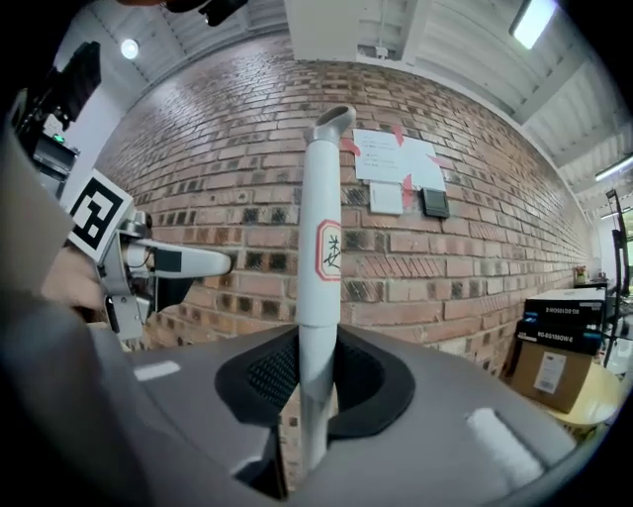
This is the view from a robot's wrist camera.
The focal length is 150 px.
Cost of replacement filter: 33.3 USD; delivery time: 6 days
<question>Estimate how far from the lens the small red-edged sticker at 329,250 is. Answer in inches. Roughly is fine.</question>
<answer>Approximately 3 inches</answer>
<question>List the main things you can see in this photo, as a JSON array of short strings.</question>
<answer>["brick wall", "white tube with a red-edged label", "black and white square marker", "papers on the wall", "cardboard box", "black boxes", "ceiling lights", "grey gripper parts"]</answer>
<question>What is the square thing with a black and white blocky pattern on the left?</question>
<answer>It is a printed fiducial marker, like those used for tracking.</answer>
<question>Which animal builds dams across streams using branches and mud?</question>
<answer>The beaver</answer>
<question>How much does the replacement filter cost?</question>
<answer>33.3 USD</answer>
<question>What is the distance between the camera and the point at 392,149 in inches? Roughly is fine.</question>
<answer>Approximately 16 inches</answer>
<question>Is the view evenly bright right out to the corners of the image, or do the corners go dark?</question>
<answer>The corners go dark</answer>
